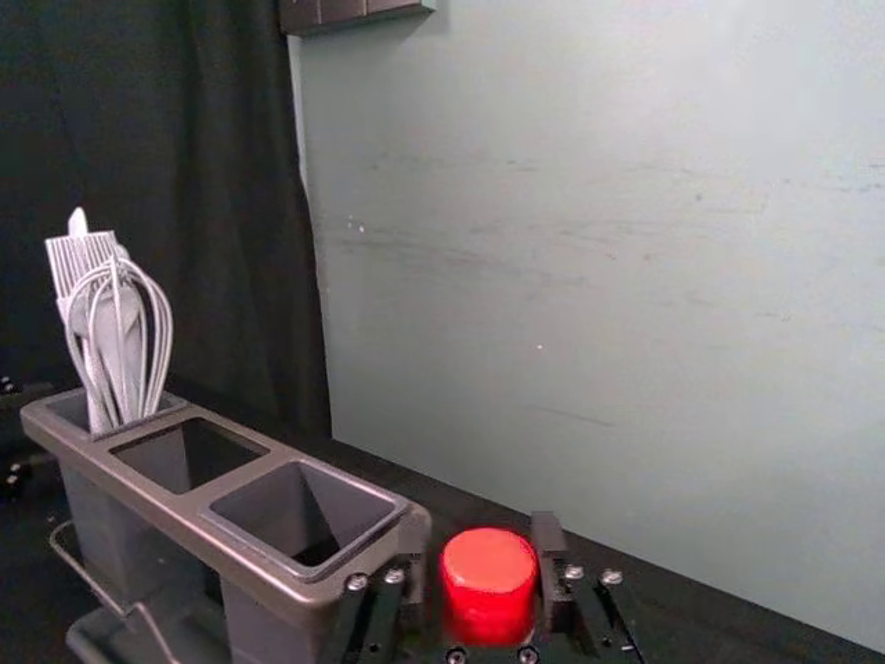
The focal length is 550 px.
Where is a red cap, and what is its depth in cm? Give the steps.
Pixel: (490, 570)
Opposite edges: (444, 586), (533, 586)
Apparent span = 533 - 444 = 89 px
Physical span: about 2.7 cm
Depth = focal length * physical span / apparent span = 550 * 2.7 / 89 = 16.7 cm
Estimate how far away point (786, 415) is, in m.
0.588
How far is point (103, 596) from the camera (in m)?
0.267
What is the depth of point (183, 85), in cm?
78.2
